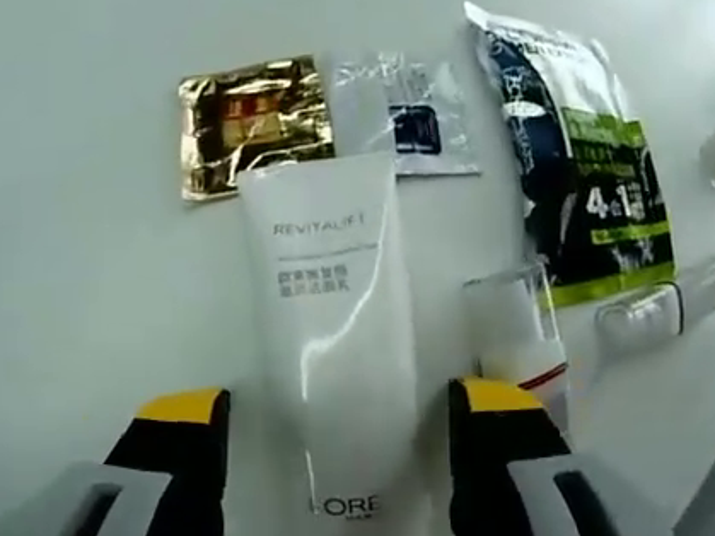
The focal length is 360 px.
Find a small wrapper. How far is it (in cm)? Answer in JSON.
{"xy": [251, 116], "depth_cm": 15.0}
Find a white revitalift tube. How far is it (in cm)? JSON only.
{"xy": [323, 217], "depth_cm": 13.4}
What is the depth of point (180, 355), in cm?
12.6
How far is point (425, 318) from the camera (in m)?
0.131
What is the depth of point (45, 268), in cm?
13.3
